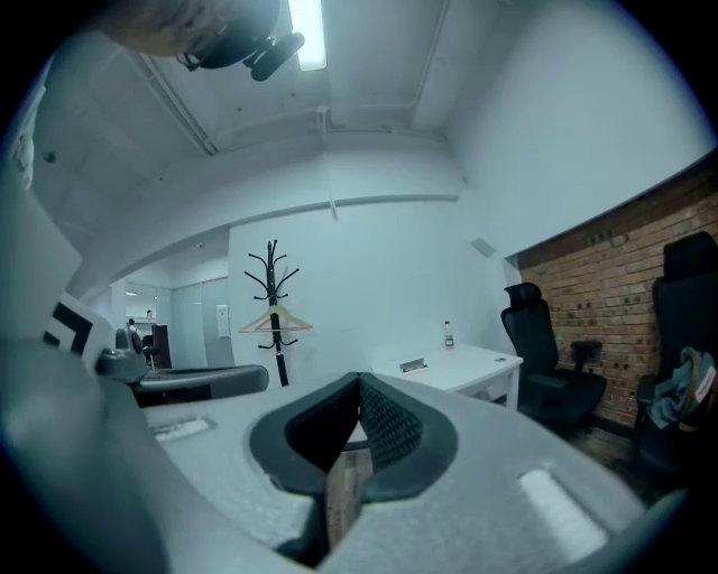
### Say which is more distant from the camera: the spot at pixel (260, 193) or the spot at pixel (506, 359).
the spot at pixel (260, 193)

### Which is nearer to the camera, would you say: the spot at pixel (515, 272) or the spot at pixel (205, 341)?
the spot at pixel (515, 272)

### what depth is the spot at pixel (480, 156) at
1.22 metres

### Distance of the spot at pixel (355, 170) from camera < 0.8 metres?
no

